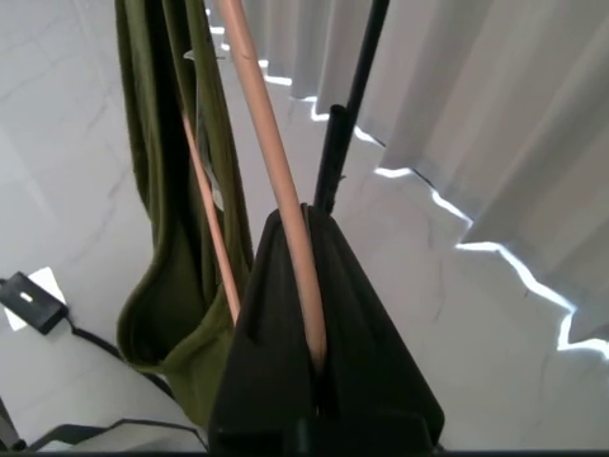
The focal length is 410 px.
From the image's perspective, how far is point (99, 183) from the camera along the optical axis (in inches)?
56.09

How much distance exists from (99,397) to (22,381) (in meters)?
0.220

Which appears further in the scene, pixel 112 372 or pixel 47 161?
pixel 47 161

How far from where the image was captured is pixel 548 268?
135.3 cm

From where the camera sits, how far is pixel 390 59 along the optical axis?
1458mm

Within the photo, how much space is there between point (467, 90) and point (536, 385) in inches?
34.85

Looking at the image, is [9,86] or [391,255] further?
[9,86]

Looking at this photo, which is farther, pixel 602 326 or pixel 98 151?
pixel 98 151

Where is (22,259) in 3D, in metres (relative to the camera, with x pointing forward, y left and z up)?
(1.213, 0.902, -0.100)

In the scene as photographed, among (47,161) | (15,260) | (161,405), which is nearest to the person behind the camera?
(161,405)

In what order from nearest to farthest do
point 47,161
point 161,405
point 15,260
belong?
point 161,405, point 15,260, point 47,161

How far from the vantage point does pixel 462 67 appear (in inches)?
50.69

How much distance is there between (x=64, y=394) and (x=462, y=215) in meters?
1.396

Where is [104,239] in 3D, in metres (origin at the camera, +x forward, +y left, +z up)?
(1.299, 0.666, -0.036)

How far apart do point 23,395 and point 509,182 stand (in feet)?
4.809

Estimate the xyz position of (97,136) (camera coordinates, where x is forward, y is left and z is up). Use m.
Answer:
(1.547, 0.826, 0.366)

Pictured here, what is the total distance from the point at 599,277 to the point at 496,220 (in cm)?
31.0

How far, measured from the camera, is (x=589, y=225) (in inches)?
46.59

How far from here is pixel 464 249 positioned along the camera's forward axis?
4.807 feet

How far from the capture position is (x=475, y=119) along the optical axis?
132.7 centimetres

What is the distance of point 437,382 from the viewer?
117.8cm

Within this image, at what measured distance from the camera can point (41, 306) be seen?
1.106 metres

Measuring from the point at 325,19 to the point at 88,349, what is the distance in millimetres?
1394
